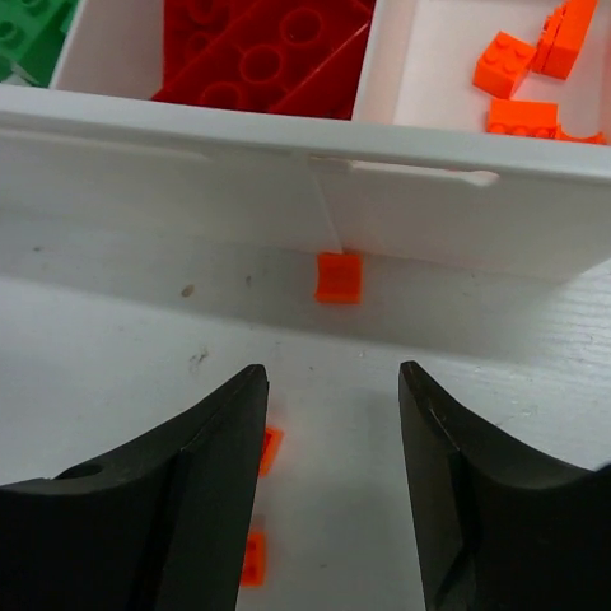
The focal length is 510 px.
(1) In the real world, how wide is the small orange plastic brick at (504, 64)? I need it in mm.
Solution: 17
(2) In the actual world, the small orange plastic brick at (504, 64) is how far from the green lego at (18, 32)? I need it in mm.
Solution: 180
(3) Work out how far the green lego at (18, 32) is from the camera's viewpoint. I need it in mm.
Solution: 187
